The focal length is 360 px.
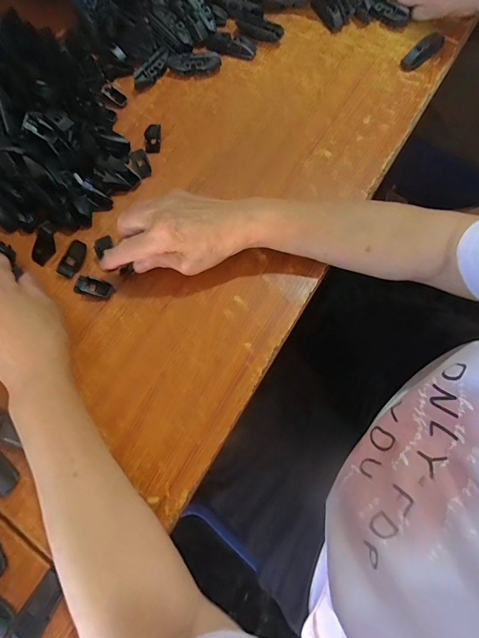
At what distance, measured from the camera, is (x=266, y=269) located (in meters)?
0.38

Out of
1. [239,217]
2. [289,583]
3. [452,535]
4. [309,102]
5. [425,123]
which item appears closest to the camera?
[452,535]

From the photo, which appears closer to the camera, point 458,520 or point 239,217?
point 458,520

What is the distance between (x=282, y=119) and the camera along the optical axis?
17.45 inches

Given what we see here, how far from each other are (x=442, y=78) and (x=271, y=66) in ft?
0.76

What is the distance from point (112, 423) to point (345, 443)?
0.26 m

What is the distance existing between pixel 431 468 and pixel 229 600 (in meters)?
0.52

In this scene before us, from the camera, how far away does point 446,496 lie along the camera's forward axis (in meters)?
0.26

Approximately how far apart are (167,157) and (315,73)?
0.779 feet

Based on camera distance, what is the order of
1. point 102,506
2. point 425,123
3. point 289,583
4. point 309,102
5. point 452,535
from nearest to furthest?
point 452,535 < point 102,506 < point 289,583 < point 309,102 < point 425,123

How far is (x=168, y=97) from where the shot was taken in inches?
17.84

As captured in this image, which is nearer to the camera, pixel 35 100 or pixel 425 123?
pixel 35 100

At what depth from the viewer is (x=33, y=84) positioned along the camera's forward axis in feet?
1.33

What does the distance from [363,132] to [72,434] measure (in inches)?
17.82

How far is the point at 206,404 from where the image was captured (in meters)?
0.35

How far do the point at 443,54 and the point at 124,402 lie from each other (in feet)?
1.97

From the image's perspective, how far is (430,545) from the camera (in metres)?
0.24

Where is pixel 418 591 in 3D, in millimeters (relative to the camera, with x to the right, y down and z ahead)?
(102, 154, 228)

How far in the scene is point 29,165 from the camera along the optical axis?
378 millimetres

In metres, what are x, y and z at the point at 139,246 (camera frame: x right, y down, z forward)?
(-0.095, -0.071, 0.334)

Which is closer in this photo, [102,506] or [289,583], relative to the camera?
[102,506]

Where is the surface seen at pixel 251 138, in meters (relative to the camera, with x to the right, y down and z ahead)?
(0.015, -0.232, 0.437)

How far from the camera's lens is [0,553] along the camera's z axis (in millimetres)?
328
